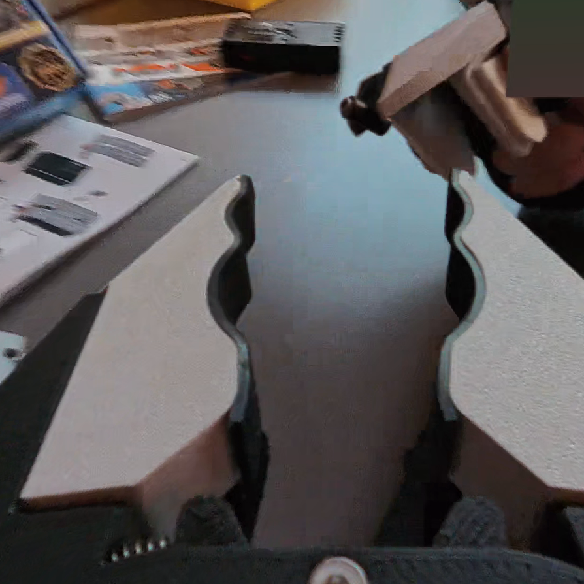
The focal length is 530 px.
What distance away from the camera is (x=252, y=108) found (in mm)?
410

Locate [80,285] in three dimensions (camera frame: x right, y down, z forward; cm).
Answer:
(-10.8, -0.6, 29.3)

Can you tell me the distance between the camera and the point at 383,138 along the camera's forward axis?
37.6cm

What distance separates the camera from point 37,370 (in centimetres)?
8.5

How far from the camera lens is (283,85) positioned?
1.423 ft

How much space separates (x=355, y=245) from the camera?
0.302m

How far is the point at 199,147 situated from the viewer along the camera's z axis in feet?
1.236

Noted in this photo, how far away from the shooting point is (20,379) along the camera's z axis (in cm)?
8.4

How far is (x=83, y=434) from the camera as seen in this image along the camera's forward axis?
0.248 ft

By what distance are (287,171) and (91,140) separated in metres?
0.145

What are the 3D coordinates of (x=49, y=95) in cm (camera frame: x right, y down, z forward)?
(-15.9, -13.3, 35.8)

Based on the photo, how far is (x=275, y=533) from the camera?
206 mm

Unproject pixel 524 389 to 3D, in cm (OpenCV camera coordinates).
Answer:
(3.3, 1.3, 7.3)
